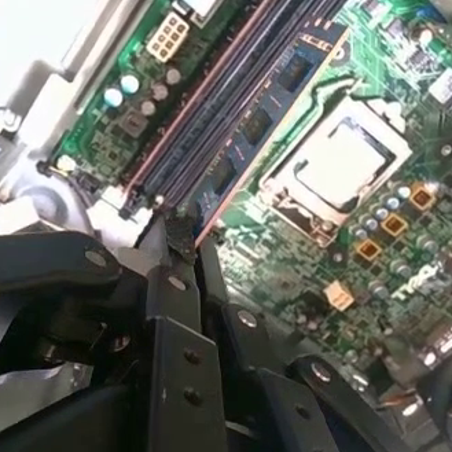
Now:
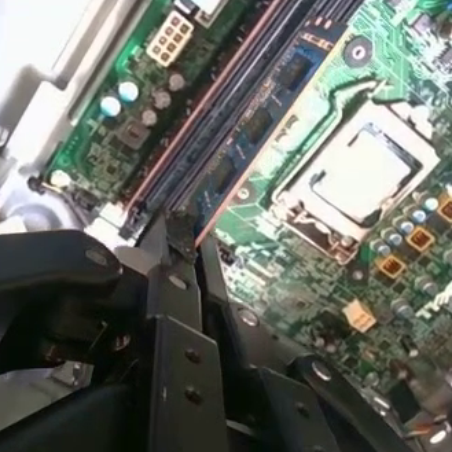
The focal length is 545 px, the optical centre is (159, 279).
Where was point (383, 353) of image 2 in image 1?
[362, 332]
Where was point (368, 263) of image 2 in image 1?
[347, 246]
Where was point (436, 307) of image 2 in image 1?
[410, 289]
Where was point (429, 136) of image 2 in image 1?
[402, 130]
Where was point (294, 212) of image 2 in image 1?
[279, 197]
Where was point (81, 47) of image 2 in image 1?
[88, 43]
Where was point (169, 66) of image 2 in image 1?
[167, 62]
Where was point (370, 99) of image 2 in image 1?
[348, 95]
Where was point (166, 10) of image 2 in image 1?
[165, 11]
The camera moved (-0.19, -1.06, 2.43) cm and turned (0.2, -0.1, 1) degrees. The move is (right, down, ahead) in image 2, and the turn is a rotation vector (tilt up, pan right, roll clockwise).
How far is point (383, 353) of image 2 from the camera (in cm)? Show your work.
In image 1: (362, 332)
Lens distortion: small
With the camera's turn undone = (362, 332) rotated by (-0.2, 0.1, -1) degrees = (364, 330)
Parallax in y = 330 − 353 = -23 px
Pixels from centre = 330 − 279 = 51 px
Depth = (focal length × move down − pixels from centre × move ahead) ÷ parallax = (545 × (-1.06) − 51 × 2.43) ÷ (-23) = (-577.7 − 123.93) ÷ (-23) = -701.63 ÷ (-23) = 30.5 cm
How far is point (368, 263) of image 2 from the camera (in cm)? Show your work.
In image 1: (347, 246)
Lens distortion: small
With the camera's turn undone = (347, 246) rotated by (-0.2, 0.1, -1) degrees = (347, 245)
Parallax in x = 347 − 368 = -21 px
Pixels from centre = 347 − 159 = 188 px
Depth = (focal length × move right − pixels from centre × move ahead) ÷ parallax = (545 × (-0.19) − 188 × 2.43) ÷ (-21) = (-103.55 − 456.84) ÷ (-21) = -560.39 ÷ (-21) = 26.7 cm
